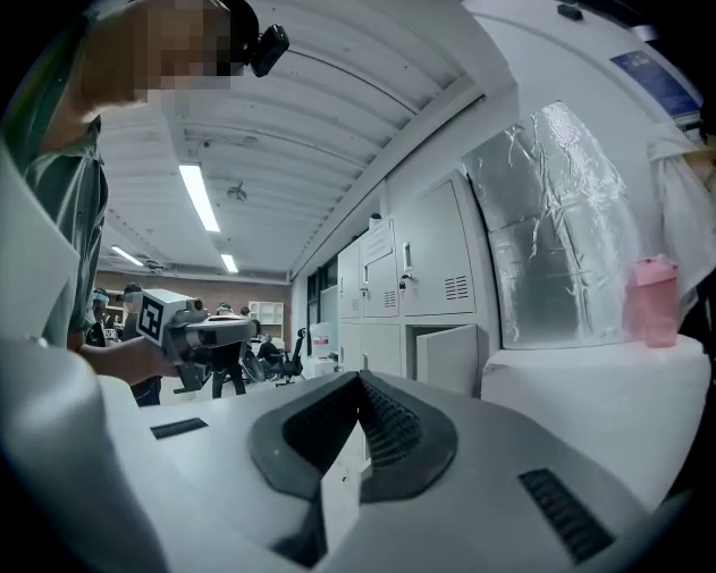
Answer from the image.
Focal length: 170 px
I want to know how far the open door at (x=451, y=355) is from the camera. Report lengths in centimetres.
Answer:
From the lens, the open door at (x=451, y=355) is about 28 centimetres away.
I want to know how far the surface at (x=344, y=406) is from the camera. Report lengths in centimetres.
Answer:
From the lens, the surface at (x=344, y=406) is about 9 centimetres away.
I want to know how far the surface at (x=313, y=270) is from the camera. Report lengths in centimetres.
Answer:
From the lens, the surface at (x=313, y=270) is about 419 centimetres away.
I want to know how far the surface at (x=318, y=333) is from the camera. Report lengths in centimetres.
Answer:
From the lens, the surface at (x=318, y=333) is about 217 centimetres away.
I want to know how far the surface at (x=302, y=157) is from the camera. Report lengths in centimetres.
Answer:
From the lens, the surface at (x=302, y=157) is about 142 centimetres away.
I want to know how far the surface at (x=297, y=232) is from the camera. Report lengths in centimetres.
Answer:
From the lens, the surface at (x=297, y=232) is about 288 centimetres away.
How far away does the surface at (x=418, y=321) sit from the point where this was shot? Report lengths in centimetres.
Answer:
The surface at (x=418, y=321) lies at roughly 56 centimetres from the camera.
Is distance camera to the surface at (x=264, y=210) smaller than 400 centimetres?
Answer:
yep
